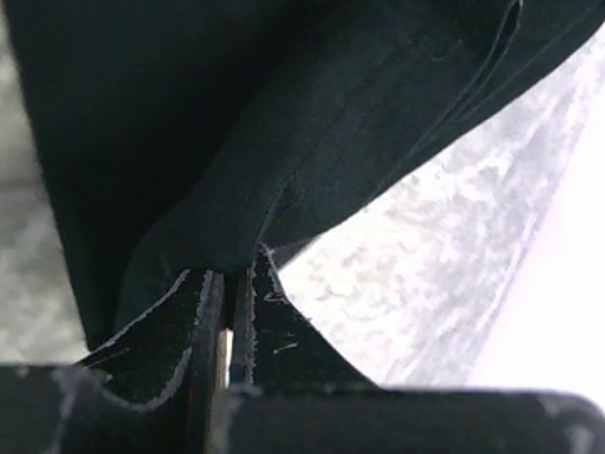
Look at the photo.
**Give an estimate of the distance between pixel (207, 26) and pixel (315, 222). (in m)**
0.077 metres

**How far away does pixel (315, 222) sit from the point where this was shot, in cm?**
20.2 centimetres

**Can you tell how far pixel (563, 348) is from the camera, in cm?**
66.8 centimetres

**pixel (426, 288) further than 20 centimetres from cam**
yep

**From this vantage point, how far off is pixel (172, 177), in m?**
0.229 metres

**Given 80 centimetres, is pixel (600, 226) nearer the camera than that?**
yep

